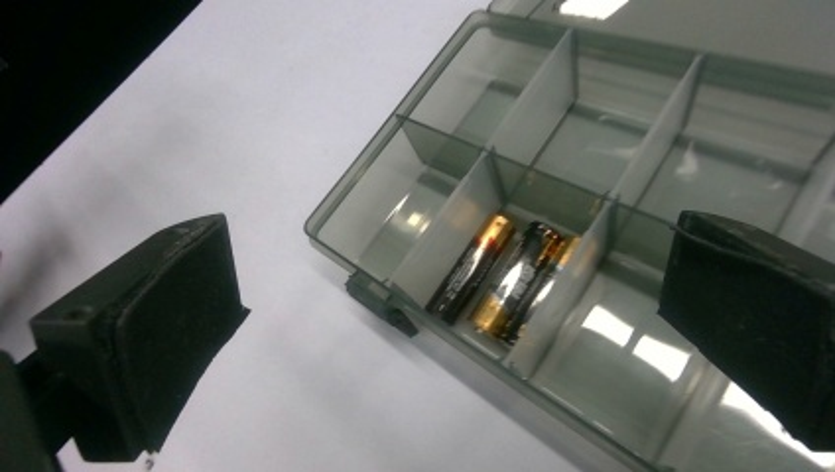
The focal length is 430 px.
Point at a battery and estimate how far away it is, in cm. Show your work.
Pixel: (540, 240)
Opposite edges: (482, 331), (549, 226)
Size in pixels = √((549 - 482)² + (331 - 226)²) = 125 px
Physical size ≈ 5.2 cm
Depth = focal length × physical size / size in pixels = 430 × 5.2 / 125 = 17.9 cm
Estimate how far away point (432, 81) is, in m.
0.19
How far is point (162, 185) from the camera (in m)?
0.29
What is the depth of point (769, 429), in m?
0.13
